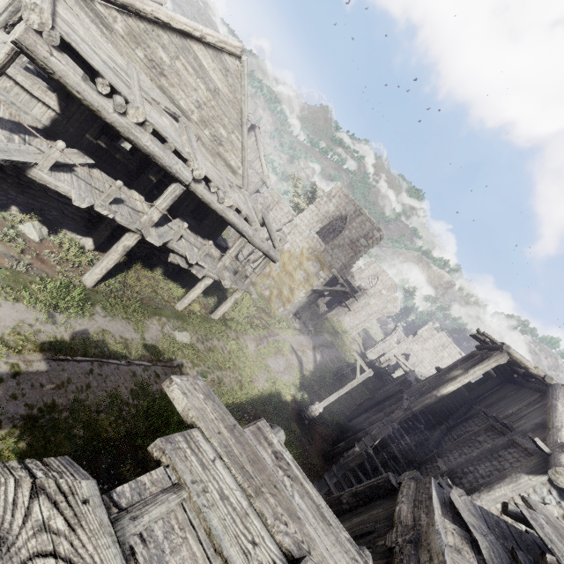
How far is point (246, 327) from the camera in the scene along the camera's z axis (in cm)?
1772

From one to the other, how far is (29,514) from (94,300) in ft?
31.0

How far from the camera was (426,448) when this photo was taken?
13867 millimetres

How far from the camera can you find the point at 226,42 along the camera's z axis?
9.07 metres

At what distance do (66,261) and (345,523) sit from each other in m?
11.1

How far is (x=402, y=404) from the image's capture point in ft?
52.6

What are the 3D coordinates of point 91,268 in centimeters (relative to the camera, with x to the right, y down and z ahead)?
(-641, -46, 947)

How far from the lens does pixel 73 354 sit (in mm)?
7320

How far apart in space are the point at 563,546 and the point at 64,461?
23.5 ft

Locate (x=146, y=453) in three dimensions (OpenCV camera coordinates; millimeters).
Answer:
(-3438, 4357, 7168)

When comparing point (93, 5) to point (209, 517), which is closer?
point (209, 517)

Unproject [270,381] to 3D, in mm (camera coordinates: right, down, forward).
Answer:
(-609, 5477, 15578)

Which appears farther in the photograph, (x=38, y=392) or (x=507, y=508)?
(x=38, y=392)

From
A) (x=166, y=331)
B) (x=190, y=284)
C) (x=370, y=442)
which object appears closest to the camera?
(x=166, y=331)

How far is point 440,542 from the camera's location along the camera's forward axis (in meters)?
4.10

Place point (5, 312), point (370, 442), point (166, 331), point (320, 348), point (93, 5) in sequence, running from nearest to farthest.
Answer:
1. point (5, 312)
2. point (93, 5)
3. point (166, 331)
4. point (370, 442)
5. point (320, 348)

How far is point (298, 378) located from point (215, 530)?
1818 cm

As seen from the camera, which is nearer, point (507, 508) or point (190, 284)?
point (507, 508)

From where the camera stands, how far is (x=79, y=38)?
6.29 meters

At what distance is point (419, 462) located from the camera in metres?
13.2

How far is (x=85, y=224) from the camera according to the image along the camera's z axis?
10.3m

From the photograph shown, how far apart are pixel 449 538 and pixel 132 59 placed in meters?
13.3

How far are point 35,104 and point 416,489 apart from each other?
522 inches
